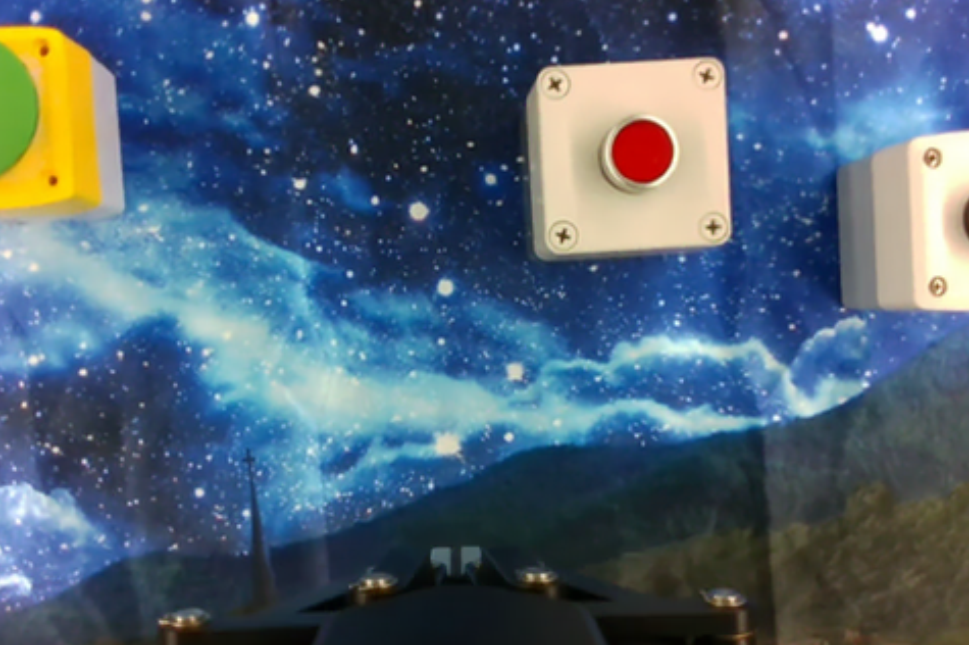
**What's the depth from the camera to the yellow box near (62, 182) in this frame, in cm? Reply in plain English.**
The yellow box near (62, 182) lies at roughly 37.8 centimetres from the camera.

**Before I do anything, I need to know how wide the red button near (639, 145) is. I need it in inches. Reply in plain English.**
In reality, the red button near (639, 145) is 1.1 inches wide.

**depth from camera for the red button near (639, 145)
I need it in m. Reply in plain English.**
The red button near (639, 145) sits 0.354 metres from the camera.

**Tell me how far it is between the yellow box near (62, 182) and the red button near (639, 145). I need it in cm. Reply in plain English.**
Between the yellow box near (62, 182) and the red button near (639, 145), the distance is 23.3 centimetres.

